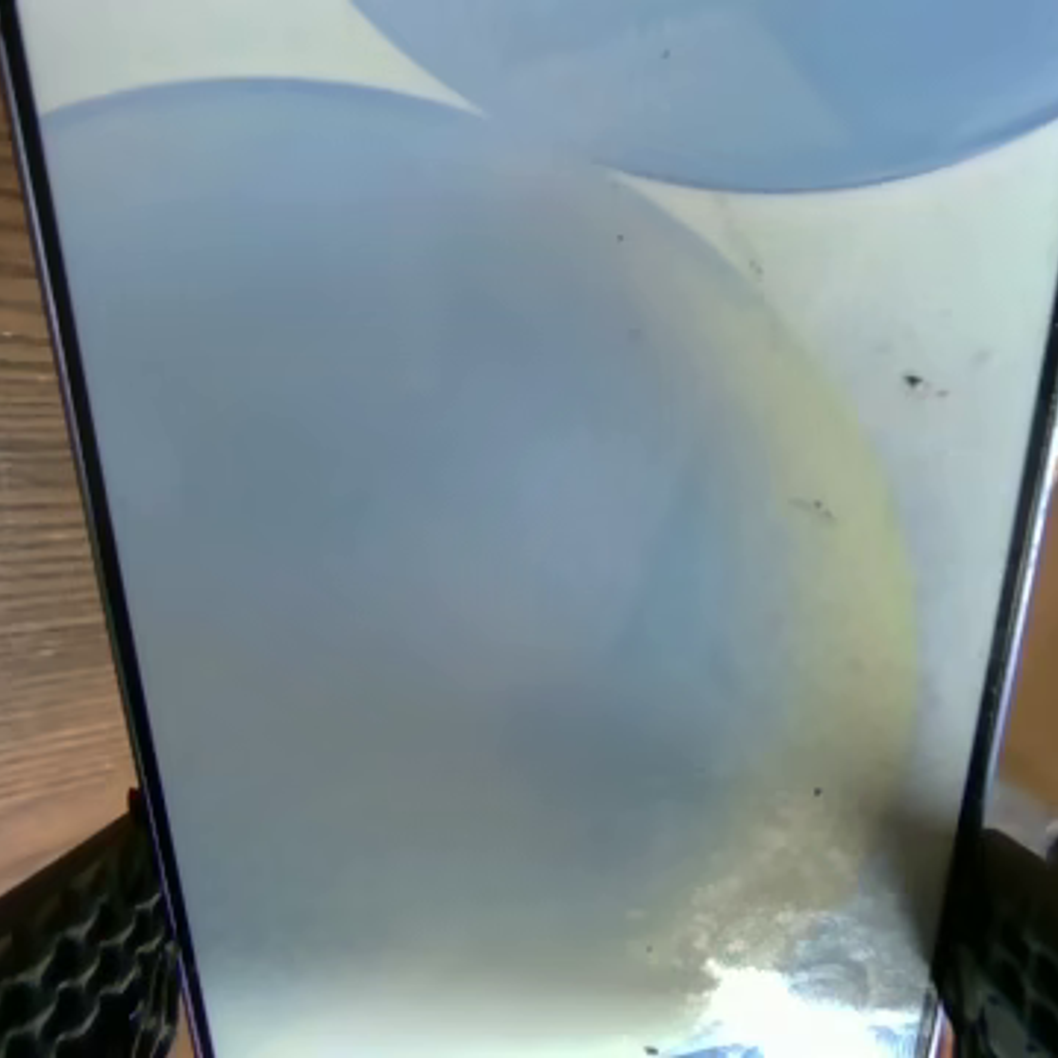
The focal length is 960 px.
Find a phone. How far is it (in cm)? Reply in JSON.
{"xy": [565, 292], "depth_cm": 6.8}
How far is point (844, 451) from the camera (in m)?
0.073
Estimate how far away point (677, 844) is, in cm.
8.5
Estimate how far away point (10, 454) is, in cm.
16.3
